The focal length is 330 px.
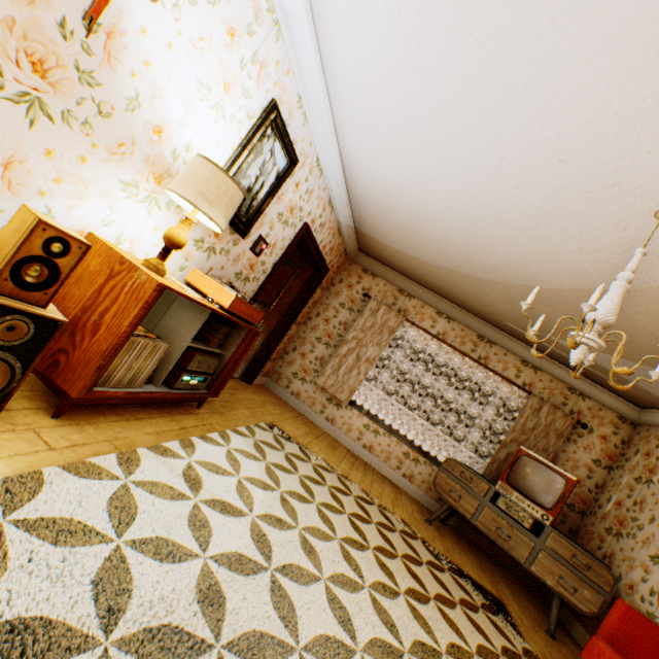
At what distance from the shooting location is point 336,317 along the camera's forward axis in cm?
637

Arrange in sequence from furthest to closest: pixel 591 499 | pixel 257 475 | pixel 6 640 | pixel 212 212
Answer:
pixel 591 499 > pixel 257 475 > pixel 212 212 > pixel 6 640

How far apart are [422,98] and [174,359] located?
279 centimetres

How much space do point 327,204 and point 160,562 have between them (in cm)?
423

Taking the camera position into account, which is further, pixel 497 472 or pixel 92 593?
pixel 497 472

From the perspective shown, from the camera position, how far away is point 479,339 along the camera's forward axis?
5.84 metres

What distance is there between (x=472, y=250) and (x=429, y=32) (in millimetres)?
2419

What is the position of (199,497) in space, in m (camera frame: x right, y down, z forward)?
(-0.78, 1.01, 1.98)

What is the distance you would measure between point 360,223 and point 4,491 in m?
4.96

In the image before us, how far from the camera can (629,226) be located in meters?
2.44

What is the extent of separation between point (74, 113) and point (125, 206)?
570 mm

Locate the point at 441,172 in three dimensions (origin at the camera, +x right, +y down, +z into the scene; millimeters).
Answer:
(1061, -1491, 3129)

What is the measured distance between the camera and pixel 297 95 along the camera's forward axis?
2.94 meters

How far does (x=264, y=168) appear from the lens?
307 centimetres

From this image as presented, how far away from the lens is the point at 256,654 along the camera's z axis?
130 cm

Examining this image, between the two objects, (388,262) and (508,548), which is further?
(388,262)

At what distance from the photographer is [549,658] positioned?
119 inches

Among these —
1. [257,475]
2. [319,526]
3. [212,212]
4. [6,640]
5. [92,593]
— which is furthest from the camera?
[257,475]

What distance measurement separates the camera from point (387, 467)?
5.68 m

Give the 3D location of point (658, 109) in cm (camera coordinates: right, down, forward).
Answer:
(173, -115, 173)

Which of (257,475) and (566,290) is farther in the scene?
(566,290)

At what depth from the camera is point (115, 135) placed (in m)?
1.91

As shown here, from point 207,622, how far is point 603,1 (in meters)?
3.16
